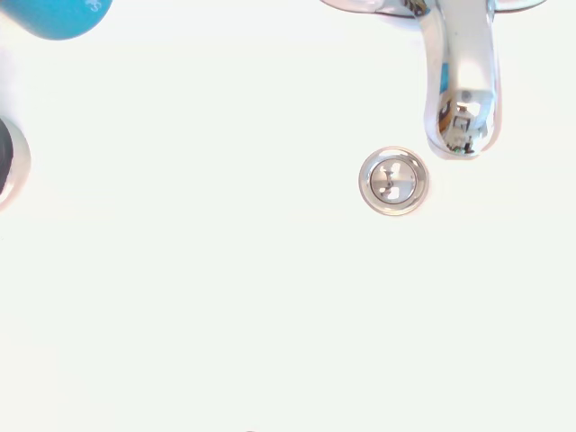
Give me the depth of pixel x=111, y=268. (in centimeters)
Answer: 46.2
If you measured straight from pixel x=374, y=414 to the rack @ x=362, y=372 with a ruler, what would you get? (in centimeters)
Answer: not in this picture
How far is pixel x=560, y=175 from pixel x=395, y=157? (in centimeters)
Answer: 13.4
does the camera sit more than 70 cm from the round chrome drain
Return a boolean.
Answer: false
